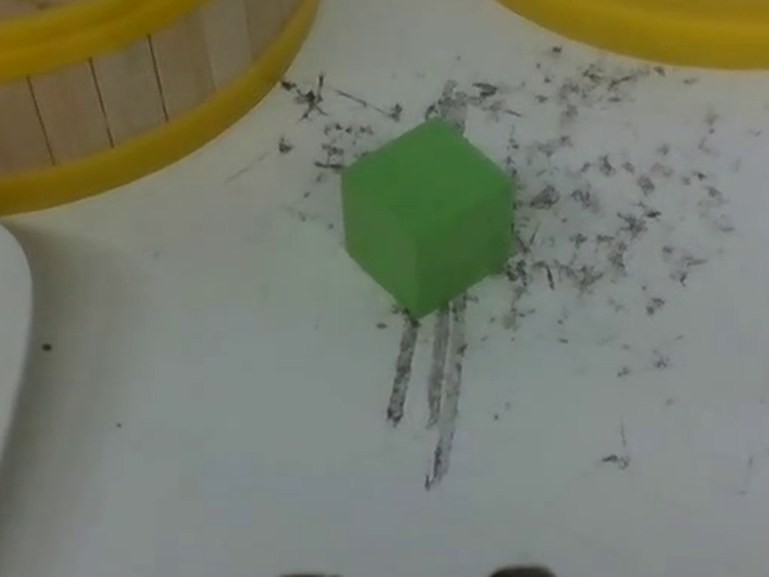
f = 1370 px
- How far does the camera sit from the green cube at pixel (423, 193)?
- around 36.6 cm
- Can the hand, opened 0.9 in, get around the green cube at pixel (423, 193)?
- no
